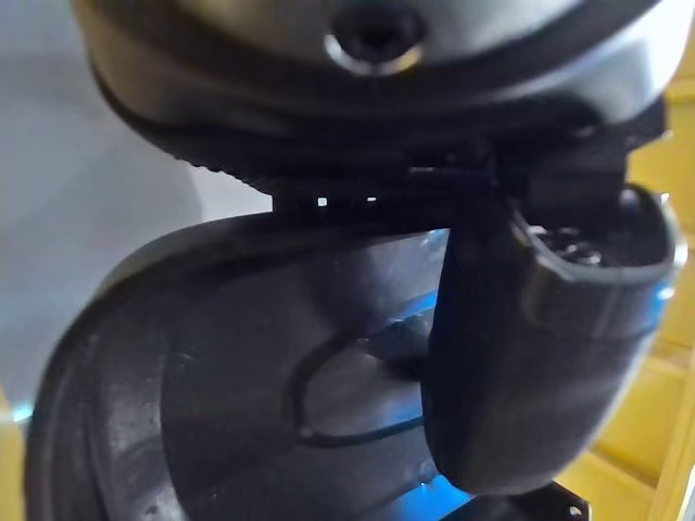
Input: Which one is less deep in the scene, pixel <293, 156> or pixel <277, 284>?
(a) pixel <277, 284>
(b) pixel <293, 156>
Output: (b)
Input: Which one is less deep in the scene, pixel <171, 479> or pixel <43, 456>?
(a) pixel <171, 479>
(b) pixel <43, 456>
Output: (b)
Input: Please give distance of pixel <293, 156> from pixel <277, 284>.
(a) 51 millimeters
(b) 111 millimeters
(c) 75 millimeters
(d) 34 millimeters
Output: (d)
